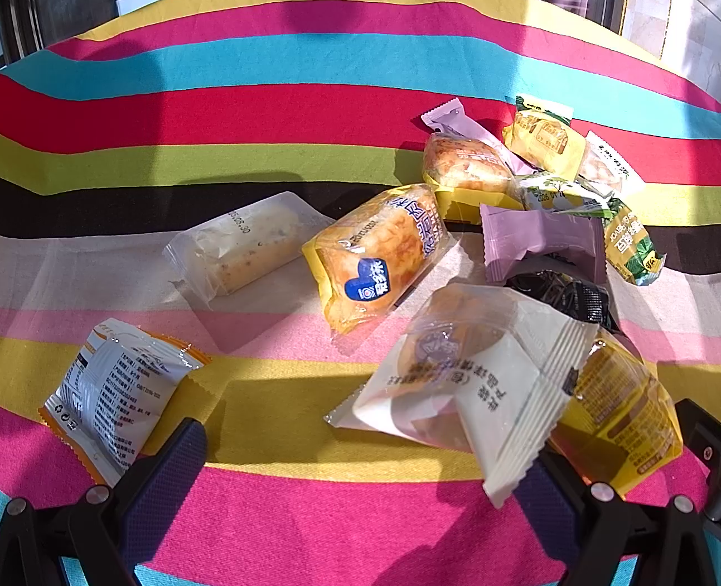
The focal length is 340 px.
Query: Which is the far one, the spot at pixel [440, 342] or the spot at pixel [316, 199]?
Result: The spot at pixel [316, 199].
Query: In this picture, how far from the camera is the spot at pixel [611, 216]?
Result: Approx. 16.3 centimetres.
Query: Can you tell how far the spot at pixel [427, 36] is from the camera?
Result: Approx. 24.3 centimetres.
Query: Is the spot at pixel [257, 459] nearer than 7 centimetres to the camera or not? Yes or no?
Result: No.
